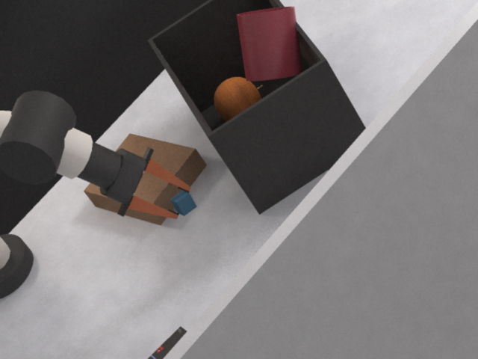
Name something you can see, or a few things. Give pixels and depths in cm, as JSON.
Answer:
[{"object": "mug", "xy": [269, 43], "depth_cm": 231.5}]

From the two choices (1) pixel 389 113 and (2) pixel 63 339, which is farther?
(2) pixel 63 339

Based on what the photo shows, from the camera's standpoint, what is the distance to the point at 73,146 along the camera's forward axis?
2.166m

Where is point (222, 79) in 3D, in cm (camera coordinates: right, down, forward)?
(-2.7, -16.0, 256.5)

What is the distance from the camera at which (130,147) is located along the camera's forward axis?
254.4 centimetres

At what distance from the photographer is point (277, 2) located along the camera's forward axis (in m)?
2.397

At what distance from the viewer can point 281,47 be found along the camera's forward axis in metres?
2.318

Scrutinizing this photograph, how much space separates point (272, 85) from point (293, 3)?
0.658 feet

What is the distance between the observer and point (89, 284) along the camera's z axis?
2.425 meters

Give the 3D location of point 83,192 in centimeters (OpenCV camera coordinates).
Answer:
(-25.2, 2.1, 258.8)

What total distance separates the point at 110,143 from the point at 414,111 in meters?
0.926

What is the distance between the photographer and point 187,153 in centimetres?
246.7

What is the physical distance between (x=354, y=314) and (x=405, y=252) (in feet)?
0.320

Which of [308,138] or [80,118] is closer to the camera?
[308,138]

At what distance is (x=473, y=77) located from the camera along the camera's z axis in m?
1.868

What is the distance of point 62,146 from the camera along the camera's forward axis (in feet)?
7.061

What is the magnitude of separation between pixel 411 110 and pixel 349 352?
291 mm

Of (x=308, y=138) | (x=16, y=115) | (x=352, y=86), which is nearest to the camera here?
(x=16, y=115)
